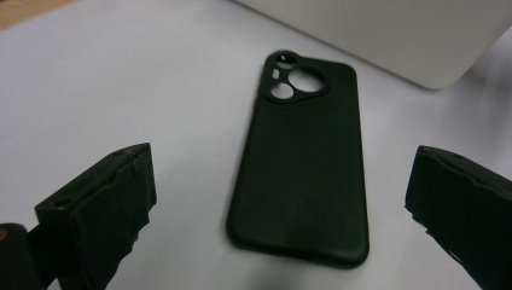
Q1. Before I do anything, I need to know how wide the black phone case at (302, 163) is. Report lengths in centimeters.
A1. Approximately 7.5 centimeters.

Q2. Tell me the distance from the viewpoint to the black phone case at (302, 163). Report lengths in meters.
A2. Maybe 0.163 meters.

